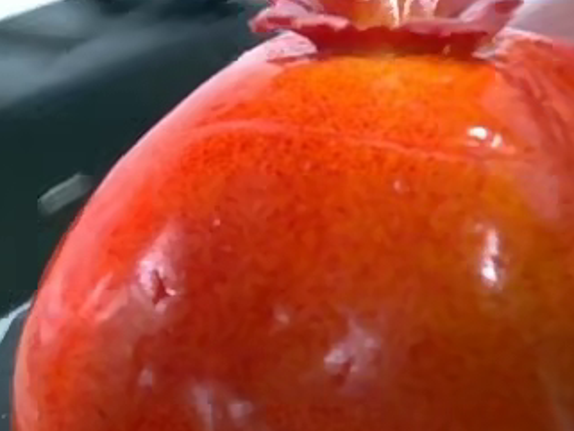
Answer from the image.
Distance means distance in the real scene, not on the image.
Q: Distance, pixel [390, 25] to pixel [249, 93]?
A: 0.015 metres
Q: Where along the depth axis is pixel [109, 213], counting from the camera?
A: 0.060 metres
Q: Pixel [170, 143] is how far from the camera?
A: 0.061 metres
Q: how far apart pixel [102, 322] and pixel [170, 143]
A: 0.017 metres
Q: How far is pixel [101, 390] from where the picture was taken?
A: 0.054 metres
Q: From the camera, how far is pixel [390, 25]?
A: 0.066 metres
